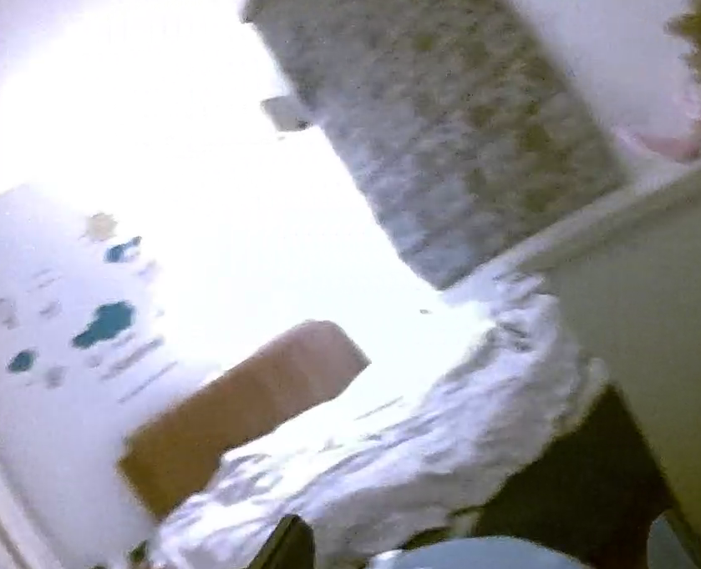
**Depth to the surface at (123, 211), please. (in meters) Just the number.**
2.9

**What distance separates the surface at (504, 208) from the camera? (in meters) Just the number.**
2.1

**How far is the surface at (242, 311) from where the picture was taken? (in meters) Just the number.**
3.1

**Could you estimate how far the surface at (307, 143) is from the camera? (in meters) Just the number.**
2.8

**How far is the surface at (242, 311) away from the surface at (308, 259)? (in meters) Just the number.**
0.5

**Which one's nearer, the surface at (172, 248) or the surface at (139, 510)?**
surface at (139, 510)

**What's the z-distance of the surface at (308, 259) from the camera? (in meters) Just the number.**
3.1

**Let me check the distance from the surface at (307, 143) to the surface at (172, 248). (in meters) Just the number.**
1.0

